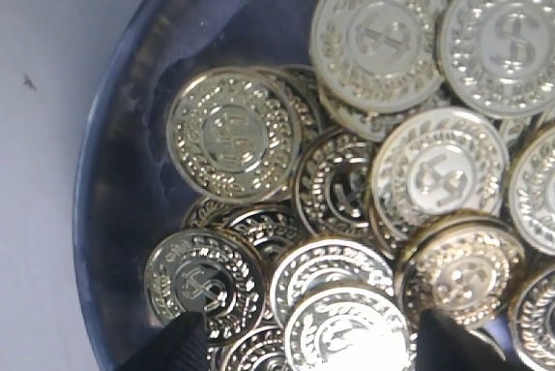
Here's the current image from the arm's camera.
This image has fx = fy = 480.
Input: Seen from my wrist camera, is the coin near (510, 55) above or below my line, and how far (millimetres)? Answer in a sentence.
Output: For the arm to point straight at the coin near (510, 55), its up/down shift in the gripper's own frame is 69 mm up.
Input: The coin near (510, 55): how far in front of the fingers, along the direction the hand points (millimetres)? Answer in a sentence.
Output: The forward offset of the coin near (510, 55) from the gripper's fingertips along the approach axis is 16 mm.
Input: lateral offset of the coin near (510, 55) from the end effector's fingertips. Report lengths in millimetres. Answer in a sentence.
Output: In the left-right direction, the coin near (510, 55) is displaced from the claw by 45 mm to the right.
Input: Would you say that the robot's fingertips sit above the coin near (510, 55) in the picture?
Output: No.
